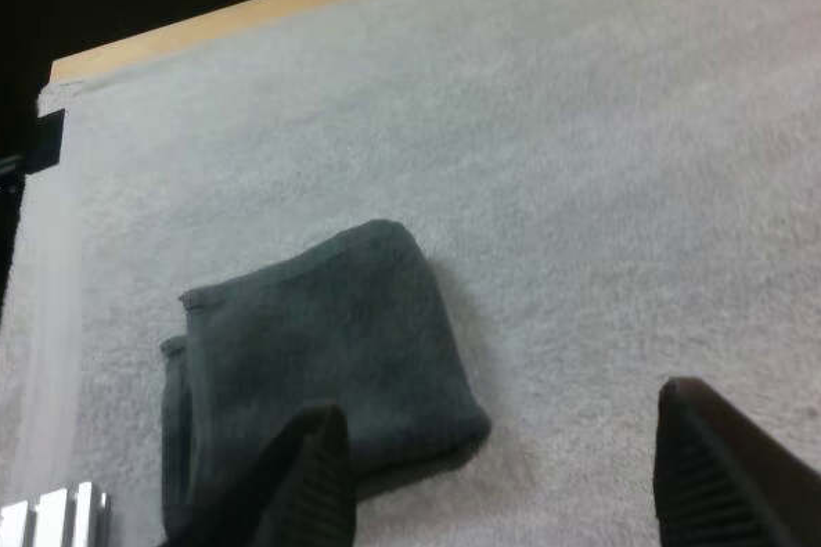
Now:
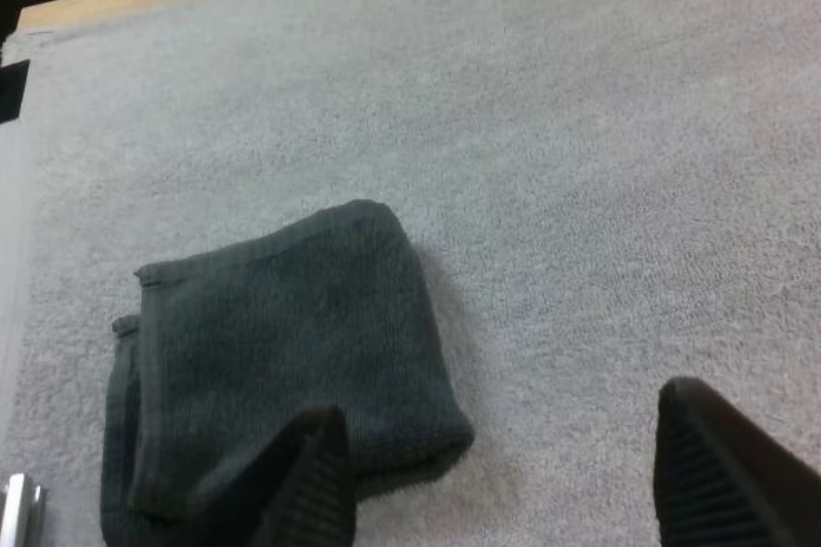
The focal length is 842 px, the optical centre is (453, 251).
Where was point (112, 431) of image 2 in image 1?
[169, 440]
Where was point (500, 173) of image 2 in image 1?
[503, 187]
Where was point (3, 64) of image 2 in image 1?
[40, 114]
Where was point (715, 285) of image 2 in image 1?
[703, 278]
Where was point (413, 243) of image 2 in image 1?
[427, 256]
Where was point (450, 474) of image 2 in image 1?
[472, 462]
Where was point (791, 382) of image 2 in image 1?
[776, 363]
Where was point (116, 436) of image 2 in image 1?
[174, 445]
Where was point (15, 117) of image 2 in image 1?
[56, 162]
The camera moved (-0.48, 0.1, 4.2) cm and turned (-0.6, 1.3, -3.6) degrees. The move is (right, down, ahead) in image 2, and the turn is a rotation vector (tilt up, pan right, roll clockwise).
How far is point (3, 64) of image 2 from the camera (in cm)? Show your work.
Match in image 1: (40, 114)
Lens distortion: small
With the camera's turn undone = (40, 114) rotated by (0.6, -1.3, 3.6) degrees = (25, 77)
Disparity in x = 25 - 3 = 22 px
Pixels from centre = 25 - 453 = -428 px
Depth = (focal length · move right - pixels from centre · move ahead) / disparity = (842 · (-0.48) - (-428) · 4.2) / 22 = (-404.16 - (-1797.6)) / 22 = 1393.44 / 22 = 63.3 cm
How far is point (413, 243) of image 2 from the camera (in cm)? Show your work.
Match in image 1: (427, 256)
Lens distortion: small
With the camera's turn undone = (427, 256) rotated by (0.6, -1.3, 3.6) degrees = (408, 245)
Disparity in x = 408 - 413 = -5 px, too small to triangulate
Depth ≈ 45.8 cm
